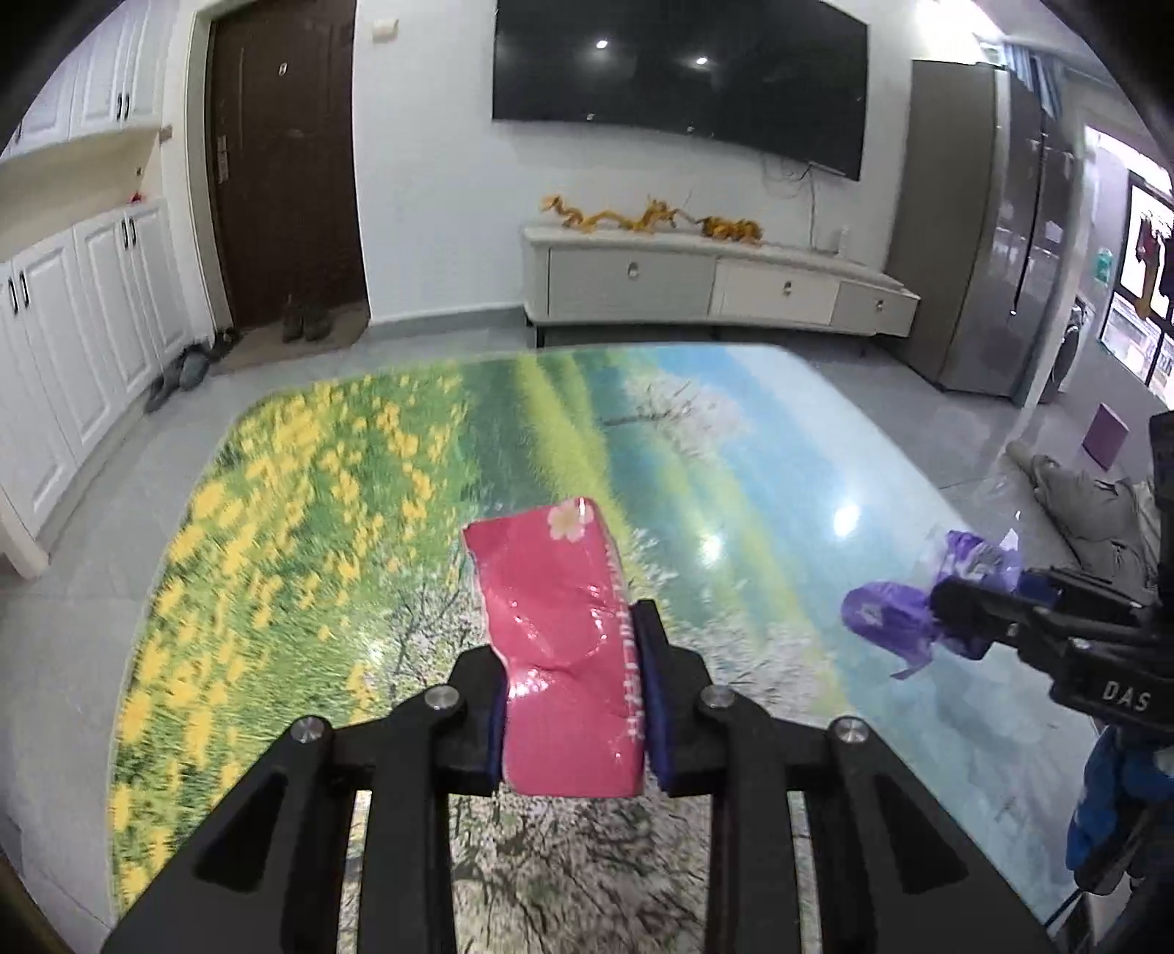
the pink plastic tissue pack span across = 29 millimeters
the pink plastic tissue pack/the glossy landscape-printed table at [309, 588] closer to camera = the pink plastic tissue pack
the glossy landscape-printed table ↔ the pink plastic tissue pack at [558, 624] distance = 182 millimeters
